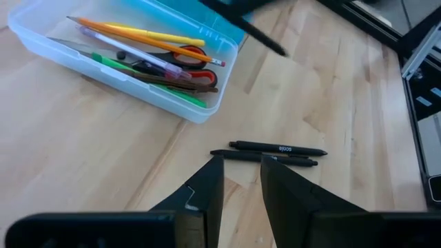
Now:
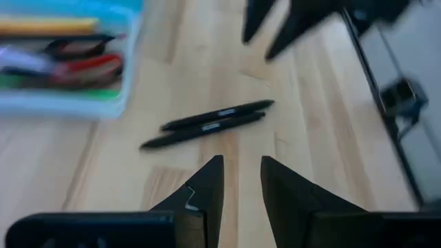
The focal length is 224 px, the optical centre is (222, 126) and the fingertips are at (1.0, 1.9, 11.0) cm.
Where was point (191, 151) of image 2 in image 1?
[249, 171]
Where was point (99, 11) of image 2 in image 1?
[209, 38]
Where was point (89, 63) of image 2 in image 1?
[191, 73]
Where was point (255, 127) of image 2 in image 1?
[305, 170]
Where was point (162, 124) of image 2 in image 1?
[231, 141]
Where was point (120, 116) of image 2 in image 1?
[203, 124]
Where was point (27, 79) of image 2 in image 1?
[145, 75]
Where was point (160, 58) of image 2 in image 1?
[241, 88]
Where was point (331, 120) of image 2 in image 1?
[375, 189]
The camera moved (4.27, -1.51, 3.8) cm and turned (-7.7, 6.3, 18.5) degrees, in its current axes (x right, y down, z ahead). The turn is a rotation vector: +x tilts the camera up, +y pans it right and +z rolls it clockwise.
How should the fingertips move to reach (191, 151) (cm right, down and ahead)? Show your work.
Match in image 1: (249, 171)
Lens distortion: small
With the camera's turn undone = (249, 171) rotated by (7.7, -6.3, -18.5) degrees = (232, 134)
Shift in x = 232 - 191 = 41 px
Pixels from centre = 232 - 222 = 10 px
Depth = (focal length × move right - pixels from centre × move ahead) / shift = (224 × 4.27 - 10 × 3.8) / 41 = (956.48 - 38) / 41 = 918.48 / 41 = 22.4 cm
Right of the camera = (x - centre x) × depth / focal length = (191 - 222) × 22.4 / 224 = -3.1 cm
Down from the camera = (y - centre y) × depth / focal length = (151 - 126) × 22.4 / 224 = 2.5 cm
From the fingertips = (right, down, depth) - fingertips = (-3.1, 2.5, 22.4) - (1.0, 1.9, 11.0) = (-4.1, 0.6, 11.4) cm
Would closing now pinch that exact spot? no
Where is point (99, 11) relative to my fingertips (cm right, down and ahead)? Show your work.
Match in image 1: (209, 38)
Lens distortion: small
With the camera's turn undone = (209, 38) rotated by (7.7, -6.3, -18.5) degrees = (148, 13)
Shift in x = 148 - 99 = 49 px
Pixels from centre = 148 - 222 = -74 px
Depth = (focal length × move right - pixels from centre × move ahead) / shift = (224 × 4.27 - (-74) × 3.8) / 49 = (956.48 - (-281.2)) / 49 = 1237.68 / 49 = 25.3 cm
Right of the camera ≈ -14.1 cm
Down from the camera ≈ -13.1 cm
From the fingertips = (right, down, depth) - fingertips = (-14.1, -13.1, 25.3) - (1.0, 1.9, 11.0) = (-15.1, -15.0, 14.3) cm
Would closing now pinch that exact spot? no
